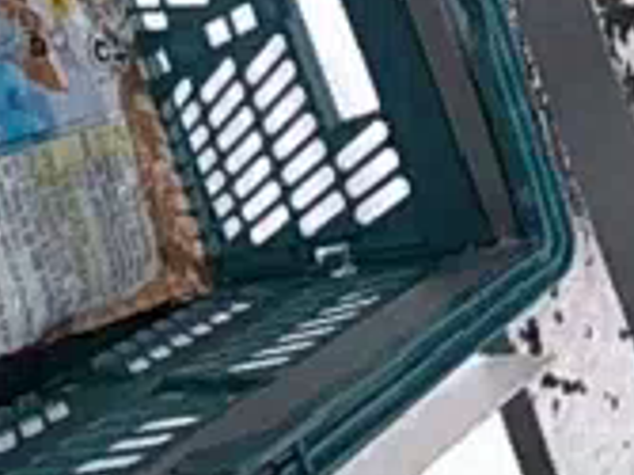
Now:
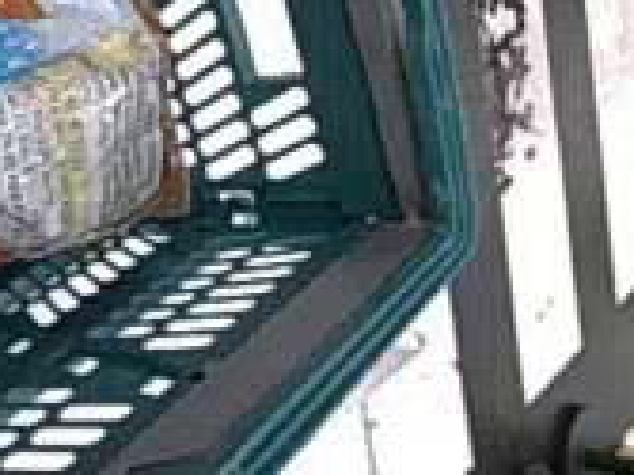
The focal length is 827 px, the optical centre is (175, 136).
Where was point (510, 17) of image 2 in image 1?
out of view
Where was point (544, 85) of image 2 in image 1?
out of view
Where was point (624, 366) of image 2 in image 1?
out of view
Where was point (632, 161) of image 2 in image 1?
out of view
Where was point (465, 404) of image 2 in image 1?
out of view
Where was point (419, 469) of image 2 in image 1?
out of view
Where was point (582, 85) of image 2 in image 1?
out of view
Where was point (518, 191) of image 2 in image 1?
out of view
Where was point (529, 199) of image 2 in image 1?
out of view
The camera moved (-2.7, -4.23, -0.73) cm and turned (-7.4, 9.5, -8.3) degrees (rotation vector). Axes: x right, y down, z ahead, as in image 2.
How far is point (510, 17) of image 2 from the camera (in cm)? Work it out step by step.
Same point in image 1: out of view, so can't triangulate
Estimated depth ≈ 226.0 cm
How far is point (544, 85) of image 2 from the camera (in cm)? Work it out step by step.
Same point in image 1: out of view, so can't triangulate
Estimated depth ≈ 240.8 cm
